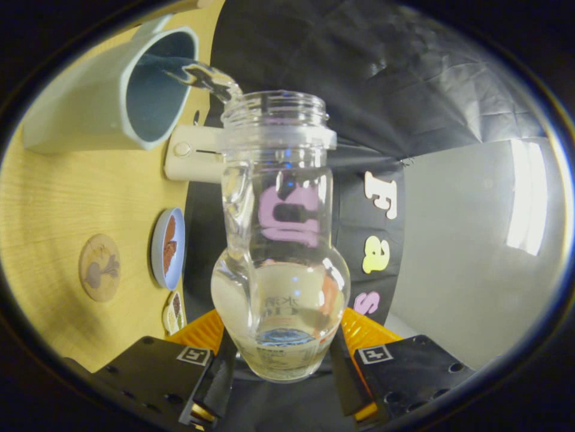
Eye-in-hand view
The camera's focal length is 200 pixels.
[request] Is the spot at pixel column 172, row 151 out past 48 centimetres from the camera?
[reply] No.
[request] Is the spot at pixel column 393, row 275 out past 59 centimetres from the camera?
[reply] Yes.
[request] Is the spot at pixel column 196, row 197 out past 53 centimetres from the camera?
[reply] Yes.
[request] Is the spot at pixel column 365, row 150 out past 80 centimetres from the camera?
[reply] Yes.
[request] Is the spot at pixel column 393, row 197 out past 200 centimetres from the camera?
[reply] No.
